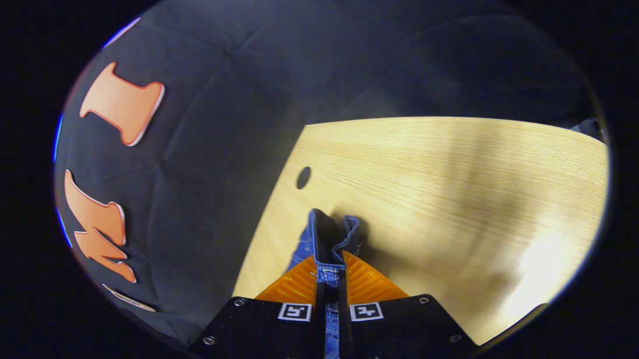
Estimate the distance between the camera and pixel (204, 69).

32.1 centimeters

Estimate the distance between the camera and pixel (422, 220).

15.2 centimeters

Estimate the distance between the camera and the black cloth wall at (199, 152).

37.9 centimeters

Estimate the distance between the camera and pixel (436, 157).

16.2 centimeters

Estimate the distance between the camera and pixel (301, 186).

37.4 centimeters

